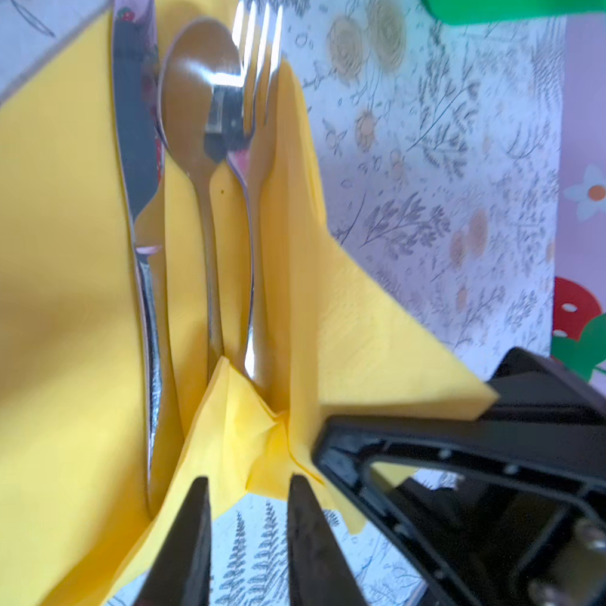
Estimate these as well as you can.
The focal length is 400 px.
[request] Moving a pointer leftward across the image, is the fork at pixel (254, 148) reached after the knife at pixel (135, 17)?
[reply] No.
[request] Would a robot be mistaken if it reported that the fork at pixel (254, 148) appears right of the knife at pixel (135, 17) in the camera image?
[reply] No.
